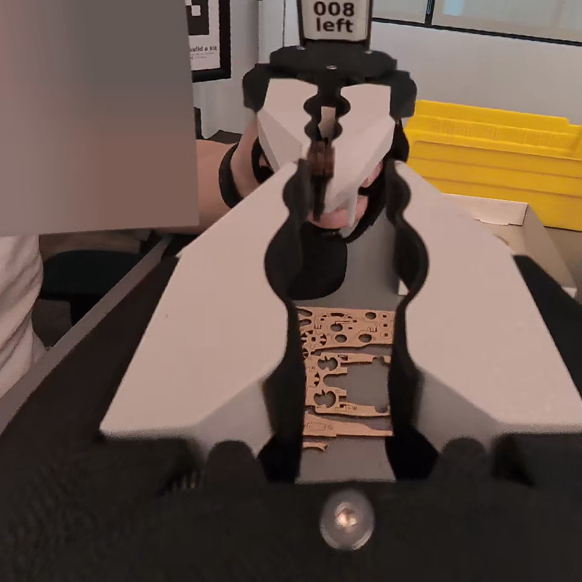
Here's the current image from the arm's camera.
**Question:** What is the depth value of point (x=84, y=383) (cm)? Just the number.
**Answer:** 7.8

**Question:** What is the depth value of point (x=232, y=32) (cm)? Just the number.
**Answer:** 262.1

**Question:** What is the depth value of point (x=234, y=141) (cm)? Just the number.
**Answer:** 271.3

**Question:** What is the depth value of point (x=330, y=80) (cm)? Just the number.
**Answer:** 22.8

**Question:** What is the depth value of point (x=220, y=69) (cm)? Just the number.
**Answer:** 95.9

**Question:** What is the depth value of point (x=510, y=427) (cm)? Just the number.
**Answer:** 6.4

